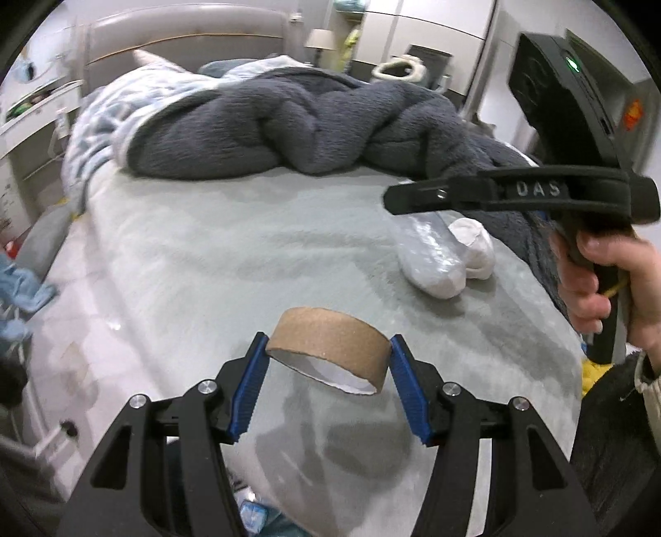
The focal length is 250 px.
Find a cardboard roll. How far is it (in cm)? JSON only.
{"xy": [336, 349], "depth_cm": 9.0}
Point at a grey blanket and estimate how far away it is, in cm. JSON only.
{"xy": [315, 122], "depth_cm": 34.4}
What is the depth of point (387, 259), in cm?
25.2
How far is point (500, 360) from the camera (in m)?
0.19
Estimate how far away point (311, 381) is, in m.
0.16
